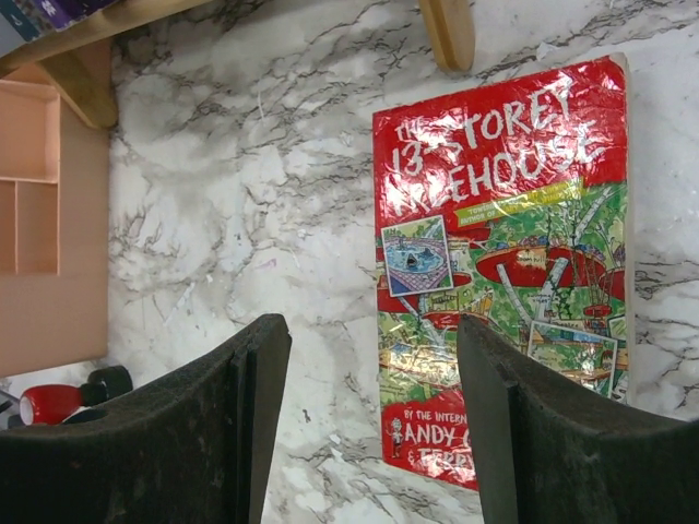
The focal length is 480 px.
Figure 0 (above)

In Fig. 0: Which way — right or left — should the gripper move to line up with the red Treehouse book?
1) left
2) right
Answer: 2
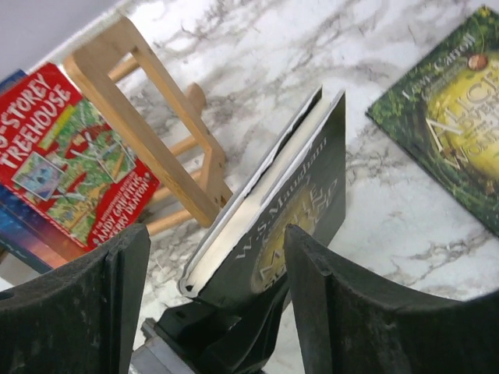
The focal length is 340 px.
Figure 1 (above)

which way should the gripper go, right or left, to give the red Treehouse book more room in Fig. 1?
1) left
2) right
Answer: 2
